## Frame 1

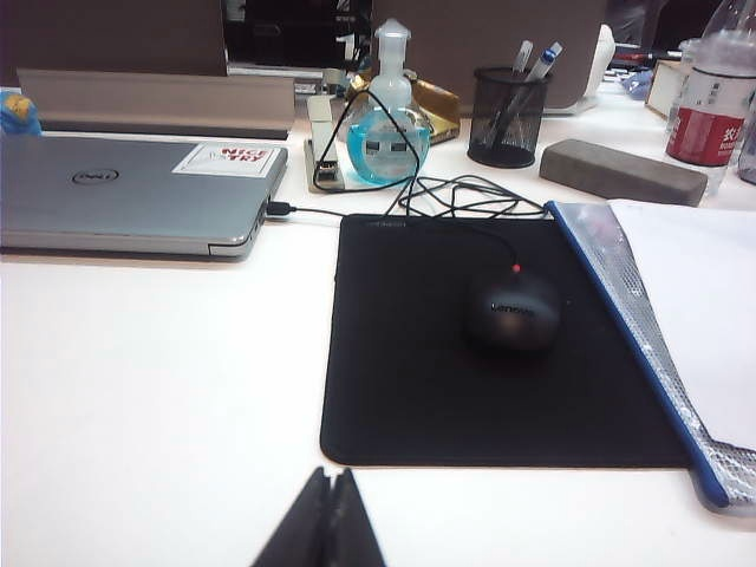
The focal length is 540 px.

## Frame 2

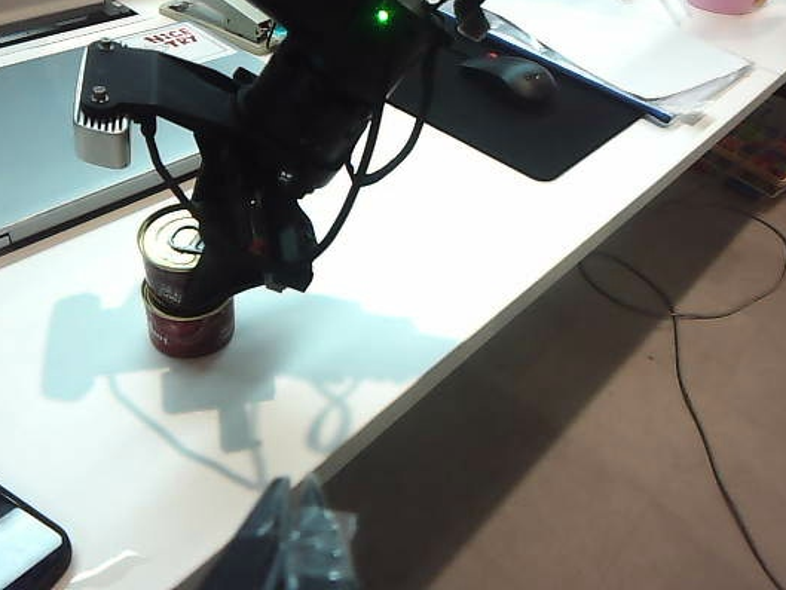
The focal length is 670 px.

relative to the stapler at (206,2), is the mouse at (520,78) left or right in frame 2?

right

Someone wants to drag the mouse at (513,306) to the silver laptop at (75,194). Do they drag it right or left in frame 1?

left

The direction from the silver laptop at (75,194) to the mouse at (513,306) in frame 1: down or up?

down

